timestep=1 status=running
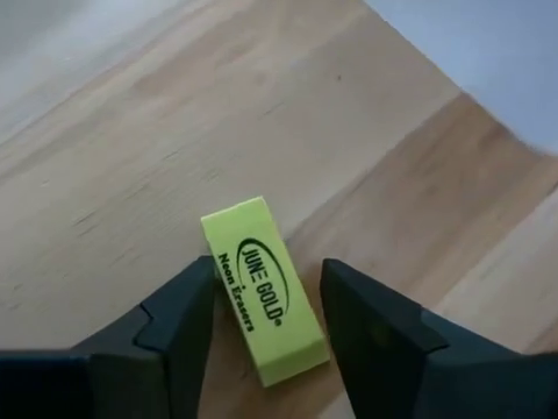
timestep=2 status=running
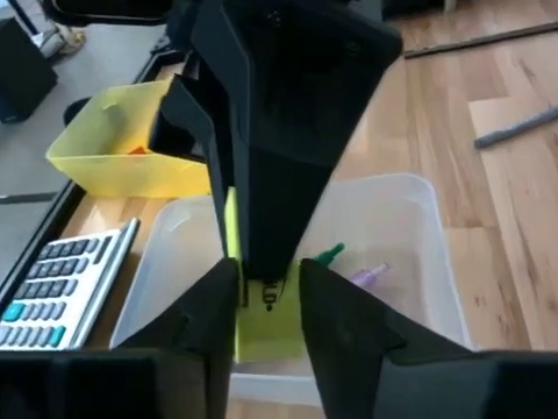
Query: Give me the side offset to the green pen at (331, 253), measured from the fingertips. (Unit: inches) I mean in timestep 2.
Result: 2 to the right
